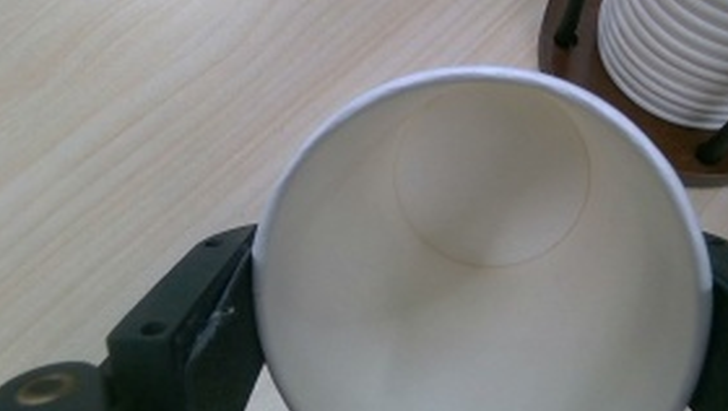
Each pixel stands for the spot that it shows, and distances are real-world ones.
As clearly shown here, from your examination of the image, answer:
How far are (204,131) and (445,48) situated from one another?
9.6 centimetres

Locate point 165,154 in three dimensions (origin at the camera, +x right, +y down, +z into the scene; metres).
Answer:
(-0.071, -0.018, 0.210)

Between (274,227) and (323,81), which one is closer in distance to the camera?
(274,227)

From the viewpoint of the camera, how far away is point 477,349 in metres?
0.103

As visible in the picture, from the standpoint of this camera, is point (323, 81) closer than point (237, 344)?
No

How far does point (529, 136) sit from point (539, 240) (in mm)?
27

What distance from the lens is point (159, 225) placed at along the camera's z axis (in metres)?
0.200

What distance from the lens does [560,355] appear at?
0.094 meters

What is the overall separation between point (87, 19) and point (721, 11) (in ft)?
0.741

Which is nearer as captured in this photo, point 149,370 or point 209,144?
point 149,370

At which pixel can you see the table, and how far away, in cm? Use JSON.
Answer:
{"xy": [48, 68], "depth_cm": 22.8}

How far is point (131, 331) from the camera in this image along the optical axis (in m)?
0.067

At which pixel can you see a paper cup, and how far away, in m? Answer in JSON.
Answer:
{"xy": [482, 290], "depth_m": 0.121}

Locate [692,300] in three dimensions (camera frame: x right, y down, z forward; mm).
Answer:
(46, 13, 75)

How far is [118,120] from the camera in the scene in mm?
217

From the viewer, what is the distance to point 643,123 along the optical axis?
0.619 ft

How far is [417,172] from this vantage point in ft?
0.404

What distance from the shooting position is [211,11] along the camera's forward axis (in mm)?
232

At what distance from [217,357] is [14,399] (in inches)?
0.87
